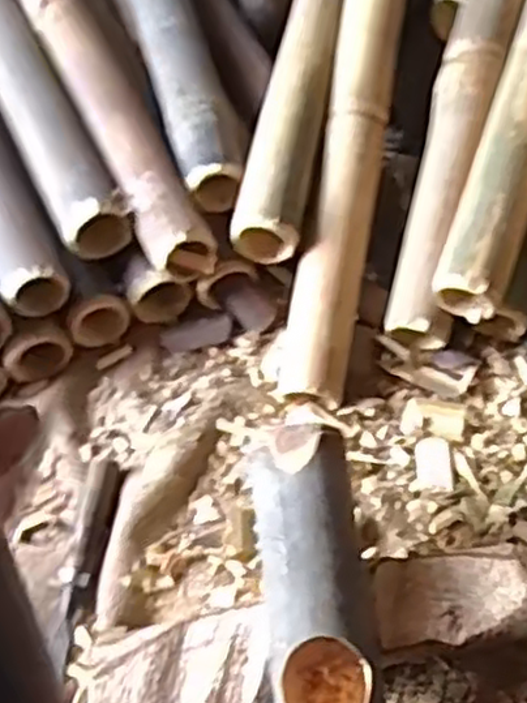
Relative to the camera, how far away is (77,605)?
687 mm

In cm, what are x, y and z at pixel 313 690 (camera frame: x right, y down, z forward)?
(3.4, 23.2, 58.0)

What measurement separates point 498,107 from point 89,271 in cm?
38.1

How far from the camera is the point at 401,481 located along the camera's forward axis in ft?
2.35

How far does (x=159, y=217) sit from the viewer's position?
775 mm

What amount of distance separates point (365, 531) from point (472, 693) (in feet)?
0.49

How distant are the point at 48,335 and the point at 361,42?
1.300 feet

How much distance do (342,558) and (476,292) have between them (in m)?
0.25

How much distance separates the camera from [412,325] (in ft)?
2.40

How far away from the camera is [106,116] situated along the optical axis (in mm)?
840

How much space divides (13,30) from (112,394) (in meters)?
0.40

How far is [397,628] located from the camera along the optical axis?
600 millimetres

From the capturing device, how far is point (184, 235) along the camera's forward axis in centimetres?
76.3

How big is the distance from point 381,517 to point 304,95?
392 millimetres

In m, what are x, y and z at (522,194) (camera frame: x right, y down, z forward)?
(0.216, -0.129, 0.724)

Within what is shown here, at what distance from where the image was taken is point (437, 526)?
0.69 metres

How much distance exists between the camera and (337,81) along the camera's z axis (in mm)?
841

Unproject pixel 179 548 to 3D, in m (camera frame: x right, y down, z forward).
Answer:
(-0.066, 0.159, 0.707)
